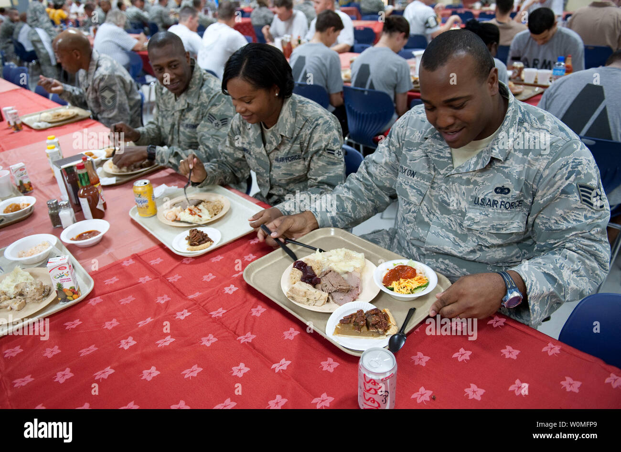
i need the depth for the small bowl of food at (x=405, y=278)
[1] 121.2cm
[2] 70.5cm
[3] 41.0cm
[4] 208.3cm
[1] 121.2cm
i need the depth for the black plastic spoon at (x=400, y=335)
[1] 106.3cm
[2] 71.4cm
[1] 106.3cm
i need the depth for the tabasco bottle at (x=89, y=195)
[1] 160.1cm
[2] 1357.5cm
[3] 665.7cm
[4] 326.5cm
[1] 160.1cm
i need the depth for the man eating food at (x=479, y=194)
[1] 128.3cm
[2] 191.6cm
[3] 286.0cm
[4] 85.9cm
[1] 128.3cm
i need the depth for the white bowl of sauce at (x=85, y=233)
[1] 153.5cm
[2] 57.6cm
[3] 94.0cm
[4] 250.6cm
[1] 153.5cm
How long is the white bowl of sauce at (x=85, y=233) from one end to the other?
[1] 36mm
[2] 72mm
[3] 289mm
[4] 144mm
[4] 144mm
